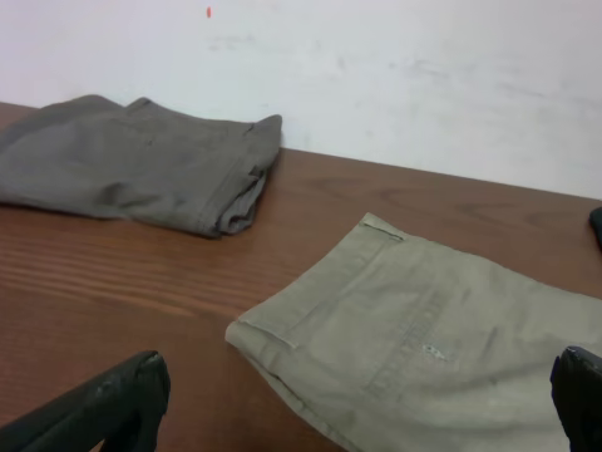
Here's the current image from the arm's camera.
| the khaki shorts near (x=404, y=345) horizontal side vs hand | right |
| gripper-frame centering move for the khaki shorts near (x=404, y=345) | 34 millimeters to the right, 152 millimeters down |
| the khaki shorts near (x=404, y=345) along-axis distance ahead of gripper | 175 millimeters |
